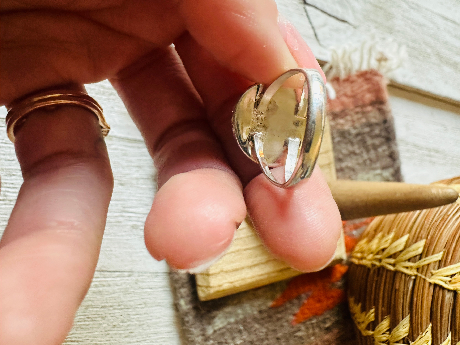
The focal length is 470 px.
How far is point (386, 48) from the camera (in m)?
0.17
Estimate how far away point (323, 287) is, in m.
0.14
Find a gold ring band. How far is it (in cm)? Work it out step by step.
Pixel: (51, 101)
Opposite edges: (8, 110), (98, 104)
Size in the image = √((98 - 8)² + (110 - 104)²) = 90 px
Actual size ≈ 1.9 cm
Distance from the camera = focal length · actual size / size in the image = 470 · 1.9 / 90 = 9.9 cm
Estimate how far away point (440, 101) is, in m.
0.19
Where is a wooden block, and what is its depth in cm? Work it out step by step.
Pixel: (254, 253)
Opposite edges: (204, 300), (334, 165)
Size in the image = √((334 - 204)² + (300 - 165)²) = 187 px
Actual size ≈ 5.3 cm
Distance from the camera = focal length · actual size / size in the image = 470 · 5.3 / 187 = 13.3 cm
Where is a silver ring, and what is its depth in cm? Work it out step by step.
Pixel: (283, 125)
Opposite edges: (272, 182), (294, 69)
Size in the image = √((294 - 272)² + (182 - 69)²) = 115 px
Actual size ≈ 2.3 cm
Distance from the camera = focal length · actual size / size in the image = 470 · 2.3 / 115 = 9.4 cm
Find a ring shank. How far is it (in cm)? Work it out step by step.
Pixel: (310, 129)
Opposite edges: (286, 187), (309, 69)
Size in the image = √((309 - 286)² + (187 - 69)²) = 120 px
Actual size ≈ 2.1 cm
Distance from the camera = focal length · actual size / size in the image = 470 · 2.1 / 120 = 8.2 cm
